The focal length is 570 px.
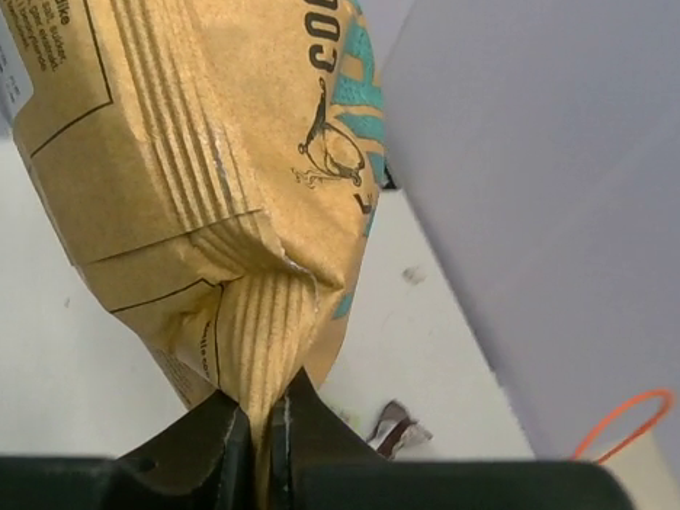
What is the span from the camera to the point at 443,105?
31.23 inches

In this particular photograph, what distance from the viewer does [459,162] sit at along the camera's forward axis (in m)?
0.775

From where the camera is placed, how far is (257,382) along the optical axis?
10.5cm

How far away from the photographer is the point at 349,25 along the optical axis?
142 millimetres

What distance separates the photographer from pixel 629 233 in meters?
0.568

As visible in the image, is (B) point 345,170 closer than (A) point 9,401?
Yes

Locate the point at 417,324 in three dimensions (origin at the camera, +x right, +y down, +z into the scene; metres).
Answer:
(0.099, 0.091, 0.740)

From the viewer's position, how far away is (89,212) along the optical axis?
11.3cm

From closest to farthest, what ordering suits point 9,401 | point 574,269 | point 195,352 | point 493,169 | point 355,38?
point 195,352 → point 355,38 → point 9,401 → point 574,269 → point 493,169

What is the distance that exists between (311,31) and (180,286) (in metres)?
0.066

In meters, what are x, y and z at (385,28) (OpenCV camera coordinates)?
(0.062, -0.317, 0.829)

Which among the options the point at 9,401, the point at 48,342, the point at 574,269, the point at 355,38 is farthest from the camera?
the point at 574,269

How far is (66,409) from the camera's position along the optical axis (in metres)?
0.528

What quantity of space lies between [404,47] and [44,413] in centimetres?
67.6

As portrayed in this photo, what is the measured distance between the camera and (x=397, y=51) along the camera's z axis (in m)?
0.866

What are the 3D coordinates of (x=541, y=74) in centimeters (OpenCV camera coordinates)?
(21.6, -19.4, 64.7)

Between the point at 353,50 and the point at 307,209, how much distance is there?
0.049m

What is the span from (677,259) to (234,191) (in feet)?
1.730

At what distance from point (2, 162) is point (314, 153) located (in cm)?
69.0

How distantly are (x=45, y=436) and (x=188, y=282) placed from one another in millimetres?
494

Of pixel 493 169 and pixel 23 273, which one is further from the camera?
pixel 493 169

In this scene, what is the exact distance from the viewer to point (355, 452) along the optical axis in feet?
0.263

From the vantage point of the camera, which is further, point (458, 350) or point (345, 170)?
point (458, 350)
